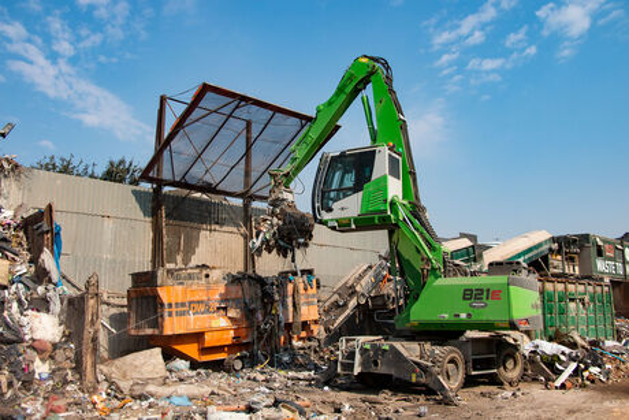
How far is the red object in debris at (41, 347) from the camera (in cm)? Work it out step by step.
Edge pixels: (31, 347), (52, 347)
Actual size ≈ 30.6 cm
Apparent size = 52 − 31 = 21 px
Focal length ≈ 550 px
Depth = focal length × actual size / apparent size = 550 × 30.6 / 21 = 801.4 cm
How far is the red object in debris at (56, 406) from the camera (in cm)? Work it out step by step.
Edge pixels: (53, 394), (53, 416)
Actual size ≈ 27.4 cm
Apparent size = 416 − 394 = 22 px
Depth = focal length × actual size / apparent size = 550 × 27.4 / 22 = 685.0 cm
